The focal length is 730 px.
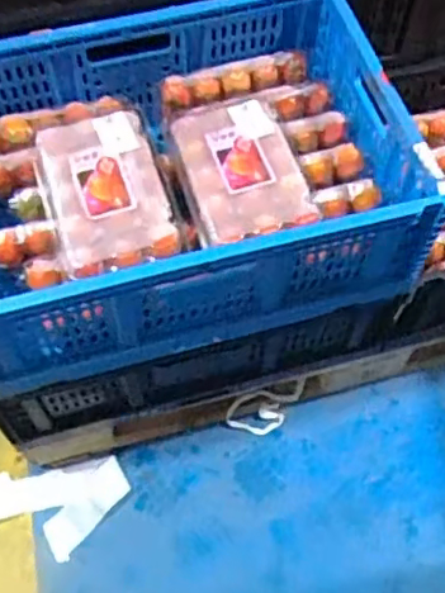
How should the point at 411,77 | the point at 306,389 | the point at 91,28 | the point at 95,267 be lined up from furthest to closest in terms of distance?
1. the point at 306,389
2. the point at 411,77
3. the point at 91,28
4. the point at 95,267

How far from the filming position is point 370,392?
1305mm

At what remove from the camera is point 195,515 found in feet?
3.945

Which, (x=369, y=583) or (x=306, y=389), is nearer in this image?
(x=369, y=583)

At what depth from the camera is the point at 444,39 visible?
1112 mm

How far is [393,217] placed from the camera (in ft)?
2.627

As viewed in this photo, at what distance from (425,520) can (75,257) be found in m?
0.740

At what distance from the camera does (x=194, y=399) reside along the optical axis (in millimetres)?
1148

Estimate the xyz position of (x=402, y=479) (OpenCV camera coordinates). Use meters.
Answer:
(0.295, 0.300, 1.227)

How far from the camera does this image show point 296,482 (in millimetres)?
1229

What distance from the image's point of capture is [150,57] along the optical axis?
37.42 inches

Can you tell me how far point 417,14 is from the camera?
3.470 ft

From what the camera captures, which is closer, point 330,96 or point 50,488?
point 330,96

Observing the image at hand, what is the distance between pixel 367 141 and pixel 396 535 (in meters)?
0.633

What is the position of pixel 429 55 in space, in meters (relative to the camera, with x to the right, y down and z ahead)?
(0.322, -0.376, 1.128)

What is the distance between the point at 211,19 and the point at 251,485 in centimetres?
73.6

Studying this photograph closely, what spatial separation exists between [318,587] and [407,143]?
699 mm

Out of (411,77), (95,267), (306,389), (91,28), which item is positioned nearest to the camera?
(95,267)

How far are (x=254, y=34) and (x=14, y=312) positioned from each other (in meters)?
0.496

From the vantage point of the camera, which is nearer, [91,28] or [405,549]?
[91,28]

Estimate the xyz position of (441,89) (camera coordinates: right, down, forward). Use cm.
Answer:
(35.5, -33.6, 117.9)

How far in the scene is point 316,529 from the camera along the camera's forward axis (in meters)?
1.199

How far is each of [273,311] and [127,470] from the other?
44.3 cm
